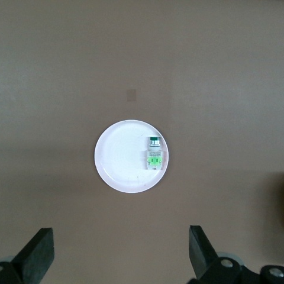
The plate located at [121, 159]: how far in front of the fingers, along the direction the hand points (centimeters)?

42.2cm.

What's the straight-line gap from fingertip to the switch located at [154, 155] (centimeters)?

39.8cm.

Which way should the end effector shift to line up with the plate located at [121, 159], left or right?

Left.

